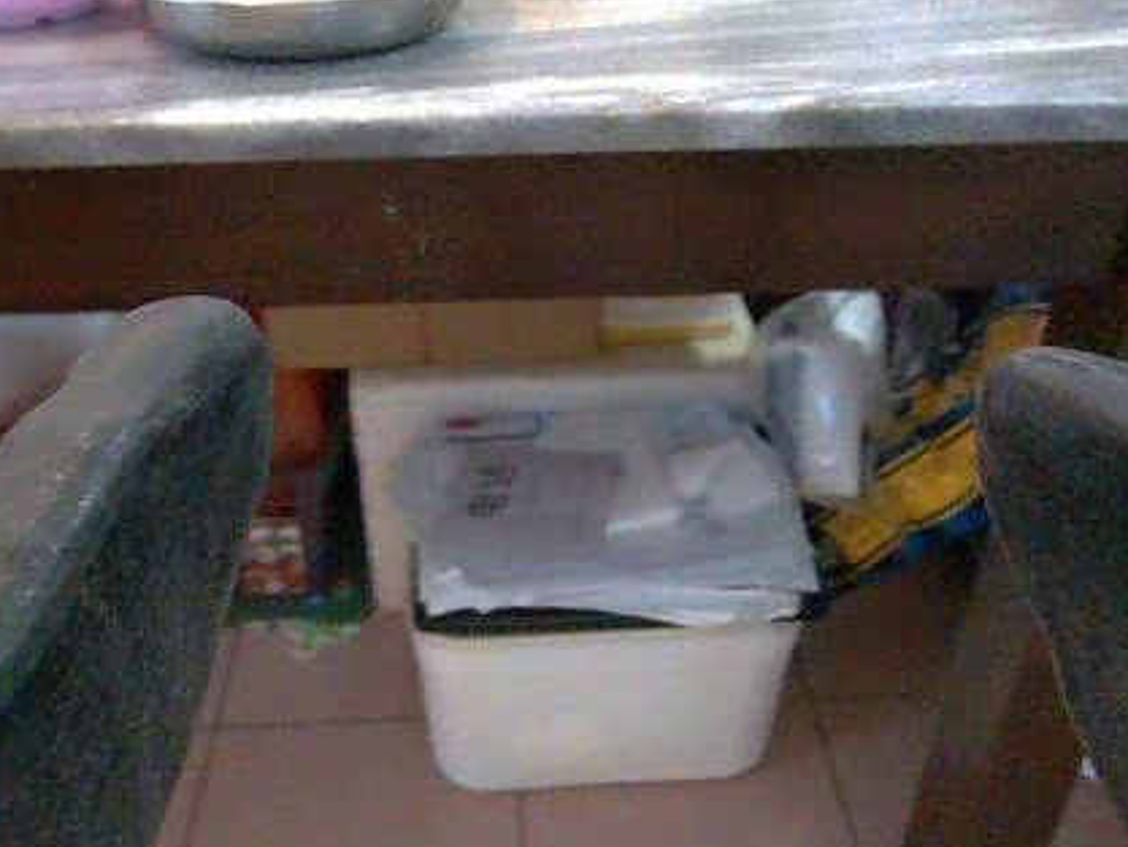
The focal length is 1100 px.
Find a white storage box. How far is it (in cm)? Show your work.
Pixel: (569, 707)
Edge pixels: (426, 706), (777, 706)
Span in the image = 777 - 426 = 351 px
Actual span ≈ 28.7 cm
Distance = focal length · actual span / span in the image = 1100 · 28.7 / 351 = 89.9 cm
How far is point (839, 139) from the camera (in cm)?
41.0
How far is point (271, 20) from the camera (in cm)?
41.4
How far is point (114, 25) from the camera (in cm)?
48.5
